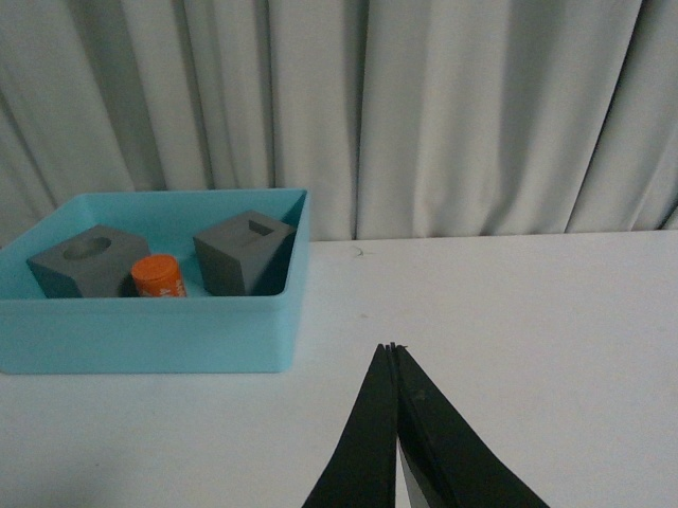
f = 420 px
Q: From this vantage point, how far off is the spot at (593, 21) in inches? Just the number.
A: 18.3
Q: Depth-wise, which is further back, the spot at (364, 442) or the spot at (354, 174)?
A: spot at (354, 174)
Q: distance from camera to the spot at (197, 59) in inches? Just the number.
A: 19.0
Q: Let me know the depth of the spot at (360, 98). Give it in inches. Just the number.
A: 20.8
Q: Please compute the straight-line distance between the spot at (360, 98) and the spot at (593, 21). Give it in inches. Just the number.
A: 10.7
